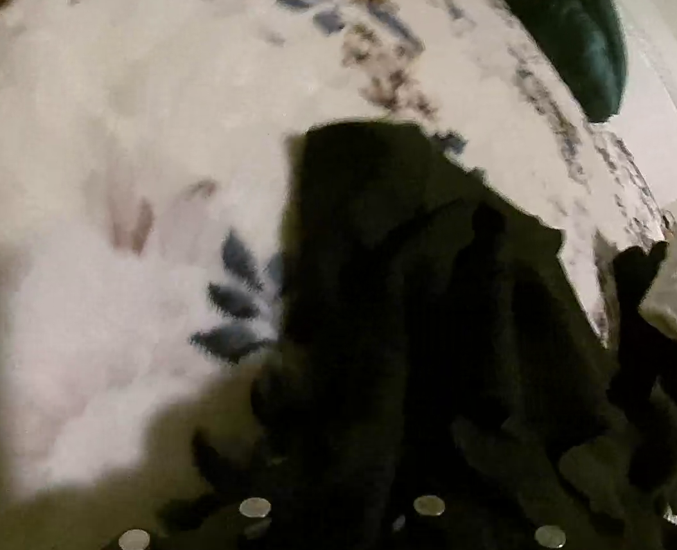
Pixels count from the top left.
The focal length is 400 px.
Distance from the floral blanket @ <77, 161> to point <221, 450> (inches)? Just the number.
4.4

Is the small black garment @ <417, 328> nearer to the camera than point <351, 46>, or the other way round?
small black garment @ <417, 328>

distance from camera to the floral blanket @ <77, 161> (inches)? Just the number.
4.5

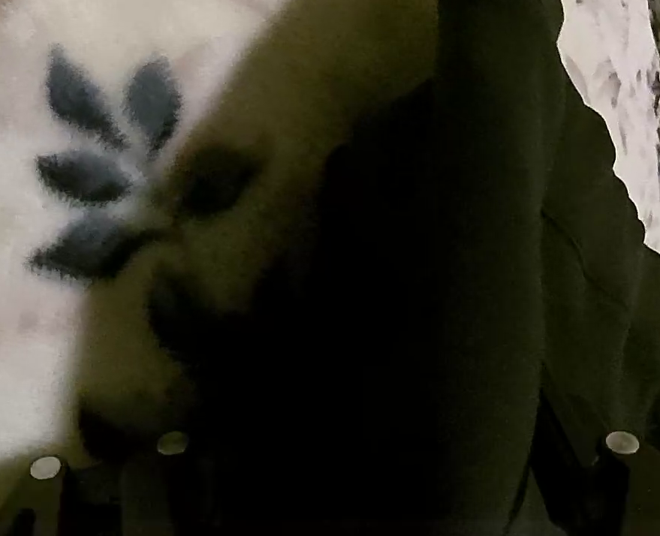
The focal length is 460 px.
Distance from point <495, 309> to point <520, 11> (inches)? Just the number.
2.7

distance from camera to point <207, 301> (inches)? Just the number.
3.7

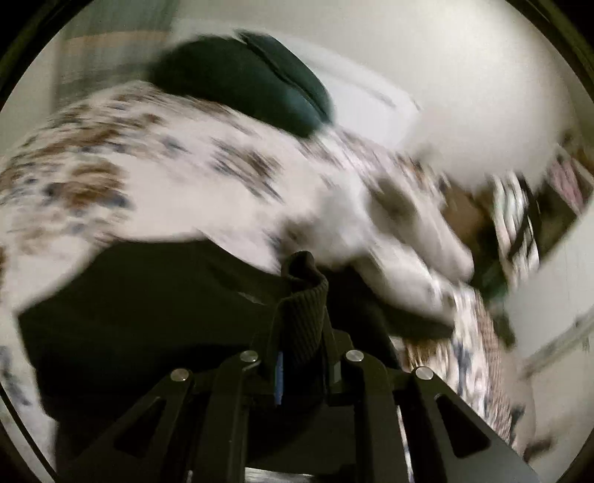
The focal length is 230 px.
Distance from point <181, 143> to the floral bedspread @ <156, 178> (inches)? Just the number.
6.4

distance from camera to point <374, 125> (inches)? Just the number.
50.7

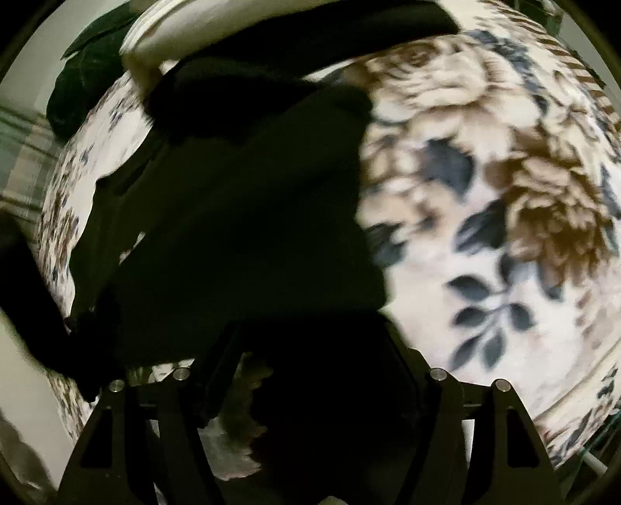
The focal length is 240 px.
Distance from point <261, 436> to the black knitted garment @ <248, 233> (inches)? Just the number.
6.1

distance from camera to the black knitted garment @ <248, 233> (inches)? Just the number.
6.5

